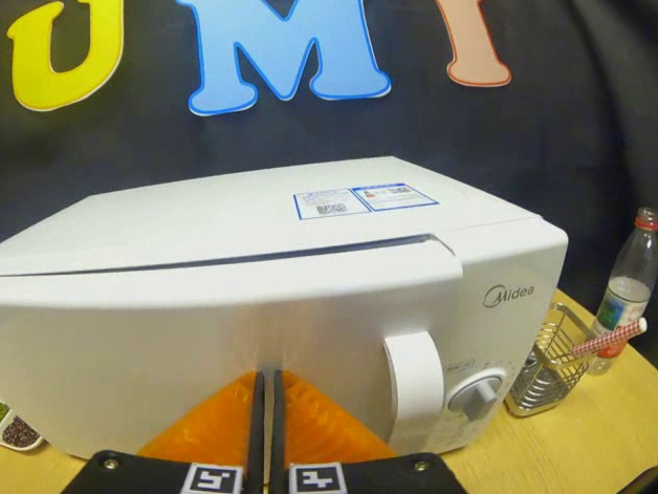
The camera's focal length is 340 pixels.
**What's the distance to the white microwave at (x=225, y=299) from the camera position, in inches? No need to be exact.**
I'd estimate 5 in.

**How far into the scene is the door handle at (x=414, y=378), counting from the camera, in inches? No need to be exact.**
The door handle at (x=414, y=378) sits about 5 in away.

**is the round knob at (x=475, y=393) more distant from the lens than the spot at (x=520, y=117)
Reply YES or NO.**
NO

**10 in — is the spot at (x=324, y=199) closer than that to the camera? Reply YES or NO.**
YES

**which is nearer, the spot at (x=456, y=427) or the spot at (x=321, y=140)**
The spot at (x=456, y=427) is nearer.

